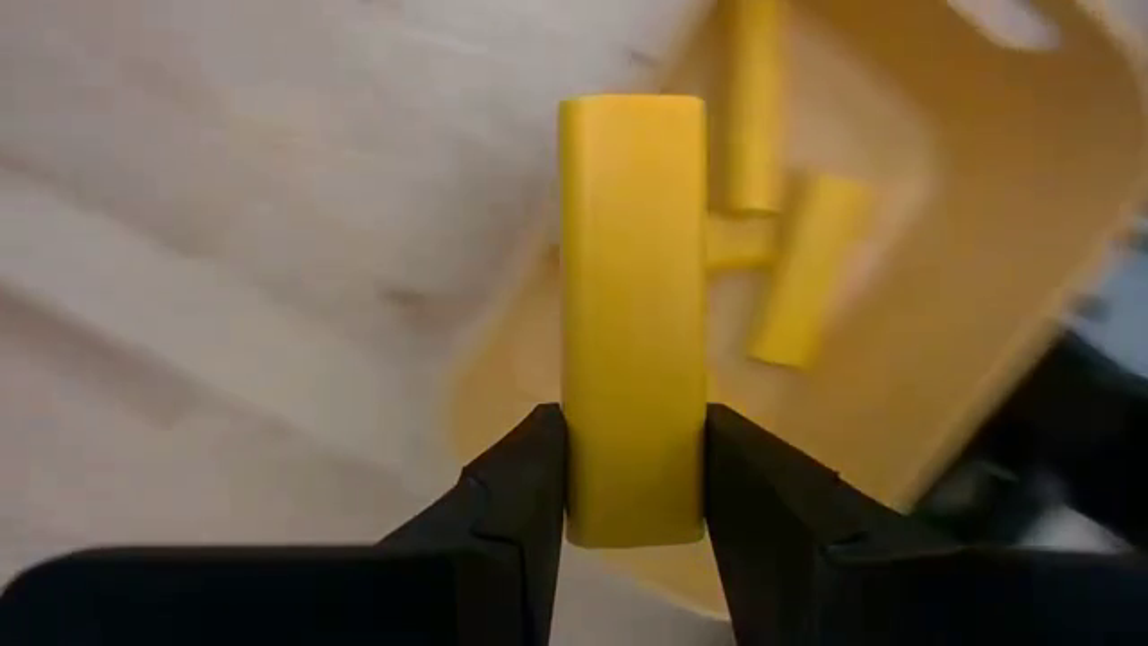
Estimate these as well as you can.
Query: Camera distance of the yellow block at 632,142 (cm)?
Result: 9.7 centimeters or so.
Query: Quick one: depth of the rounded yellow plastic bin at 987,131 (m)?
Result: Around 0.197 meters.
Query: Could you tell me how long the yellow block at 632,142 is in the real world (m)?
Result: 0.075 meters or so.
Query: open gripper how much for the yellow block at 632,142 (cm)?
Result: It measures about 2.3 centimeters.
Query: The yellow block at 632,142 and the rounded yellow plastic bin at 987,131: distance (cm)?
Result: Around 17.0 centimeters.
